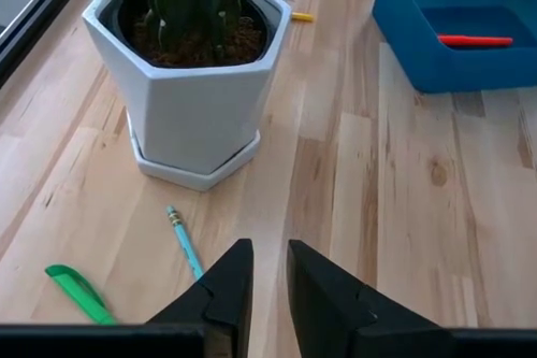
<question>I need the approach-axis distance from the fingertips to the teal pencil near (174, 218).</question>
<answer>7.3 inches in the pointing direction.</answer>
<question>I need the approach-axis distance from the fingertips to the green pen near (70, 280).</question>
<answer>5.3 inches in the pointing direction.</answer>
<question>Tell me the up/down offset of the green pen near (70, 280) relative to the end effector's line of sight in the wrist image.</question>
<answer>You need 3.8 inches down.</answer>
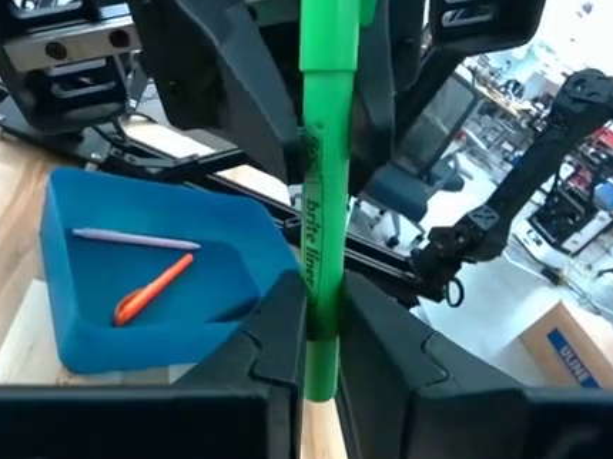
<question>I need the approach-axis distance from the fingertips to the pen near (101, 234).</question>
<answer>13.7 inches in the pointing direction.</answer>
